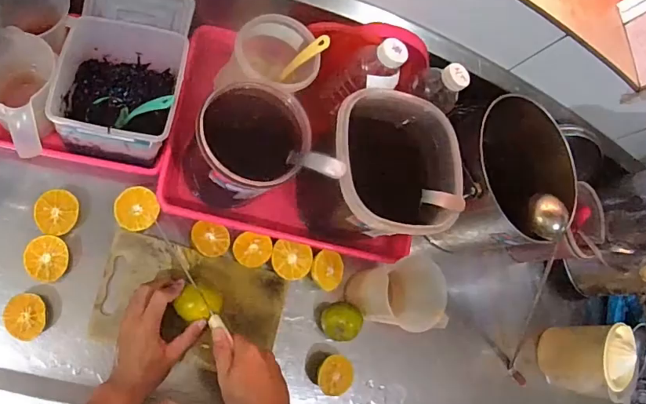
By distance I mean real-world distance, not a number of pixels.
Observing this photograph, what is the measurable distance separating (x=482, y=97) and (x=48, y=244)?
2.141 feet

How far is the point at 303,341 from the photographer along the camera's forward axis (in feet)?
2.164

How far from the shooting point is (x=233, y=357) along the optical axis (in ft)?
1.721

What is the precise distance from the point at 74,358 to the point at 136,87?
0.361m

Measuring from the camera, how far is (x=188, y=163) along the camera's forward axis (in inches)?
24.07

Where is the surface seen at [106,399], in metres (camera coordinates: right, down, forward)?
(-0.236, 0.218, 0.462)

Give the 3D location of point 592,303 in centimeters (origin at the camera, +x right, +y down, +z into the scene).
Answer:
(59.4, 17.9, 90.5)

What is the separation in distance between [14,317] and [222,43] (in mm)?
451

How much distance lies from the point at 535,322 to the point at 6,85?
0.951 m

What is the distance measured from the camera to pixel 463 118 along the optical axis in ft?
2.325

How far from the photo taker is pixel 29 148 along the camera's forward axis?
44.9cm

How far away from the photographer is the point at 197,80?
60.7 cm

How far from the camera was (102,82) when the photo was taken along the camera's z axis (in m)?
0.562

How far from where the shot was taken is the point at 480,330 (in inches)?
31.07

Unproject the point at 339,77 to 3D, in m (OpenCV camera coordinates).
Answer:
(0.027, -0.163, 0.622)

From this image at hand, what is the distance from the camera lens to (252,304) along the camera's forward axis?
620 mm
